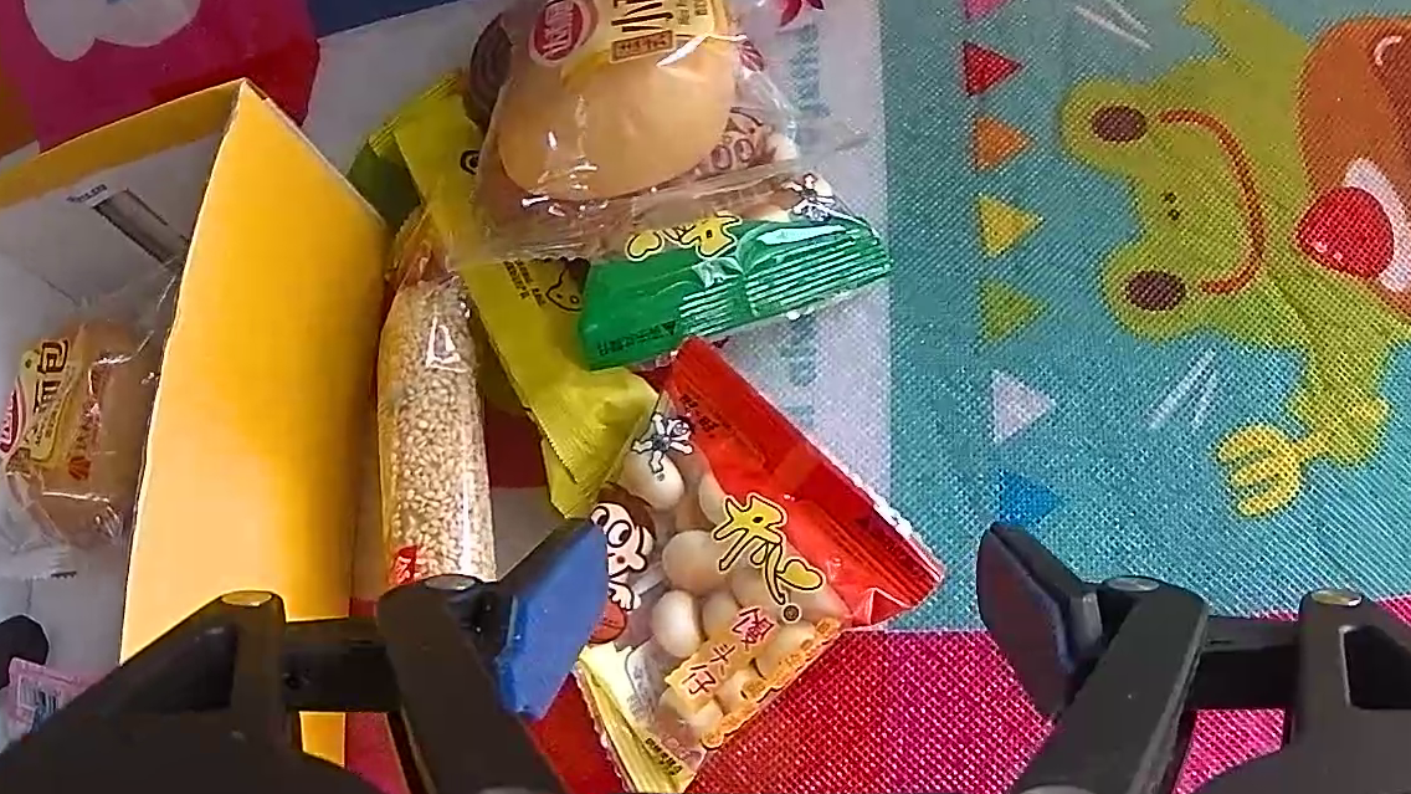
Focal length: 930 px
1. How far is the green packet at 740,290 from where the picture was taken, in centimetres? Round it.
20 centimetres
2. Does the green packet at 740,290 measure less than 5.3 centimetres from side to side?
yes
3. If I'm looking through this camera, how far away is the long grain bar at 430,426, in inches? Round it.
8 inches
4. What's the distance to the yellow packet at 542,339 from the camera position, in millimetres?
205 millimetres
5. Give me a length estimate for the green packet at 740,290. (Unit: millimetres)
70 millimetres
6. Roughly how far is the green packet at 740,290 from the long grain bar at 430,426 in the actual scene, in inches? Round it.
3 inches
